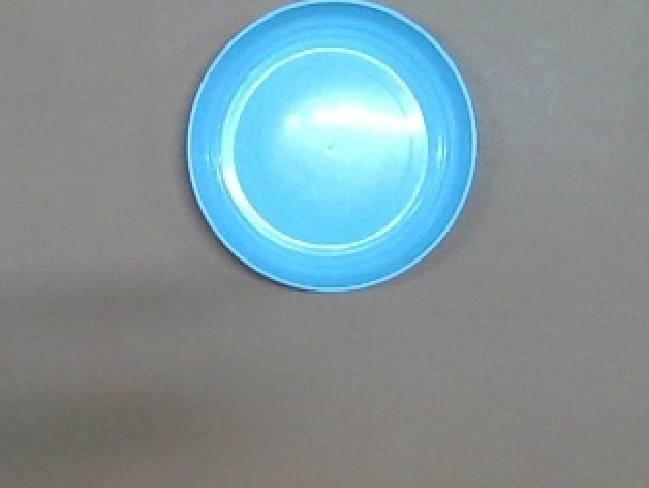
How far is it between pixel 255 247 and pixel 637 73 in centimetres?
29.4

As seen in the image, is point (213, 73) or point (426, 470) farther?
point (426, 470)

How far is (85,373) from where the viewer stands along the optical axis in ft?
1.90

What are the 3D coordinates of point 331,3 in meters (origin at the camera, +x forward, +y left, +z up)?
(0.547, -0.004, 0.160)

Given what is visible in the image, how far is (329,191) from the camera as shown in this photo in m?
0.57

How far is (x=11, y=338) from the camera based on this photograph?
22.54 inches

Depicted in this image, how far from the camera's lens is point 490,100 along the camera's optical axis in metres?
0.58

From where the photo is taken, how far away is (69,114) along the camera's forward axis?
1.848 ft

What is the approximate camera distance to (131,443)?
1.919 feet

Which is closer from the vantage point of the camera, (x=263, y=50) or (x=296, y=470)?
(x=263, y=50)

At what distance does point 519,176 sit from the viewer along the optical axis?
588 mm

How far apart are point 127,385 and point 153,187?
0.487ft

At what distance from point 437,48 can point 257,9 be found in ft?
0.42

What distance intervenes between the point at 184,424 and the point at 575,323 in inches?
11.71

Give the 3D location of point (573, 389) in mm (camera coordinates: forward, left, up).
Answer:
(603, -183, -109)

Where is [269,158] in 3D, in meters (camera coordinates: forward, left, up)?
(0.570, 0.040, 0.060)

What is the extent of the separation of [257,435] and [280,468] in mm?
31

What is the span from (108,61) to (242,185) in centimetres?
12.9

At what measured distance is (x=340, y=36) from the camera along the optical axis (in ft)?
1.85

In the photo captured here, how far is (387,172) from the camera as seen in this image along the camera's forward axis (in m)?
0.58
